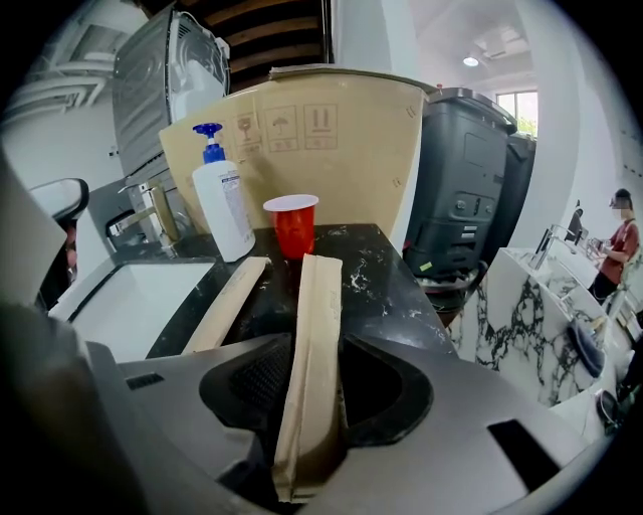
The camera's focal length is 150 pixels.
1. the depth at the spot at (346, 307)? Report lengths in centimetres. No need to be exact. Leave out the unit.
14
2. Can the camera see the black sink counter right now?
Yes
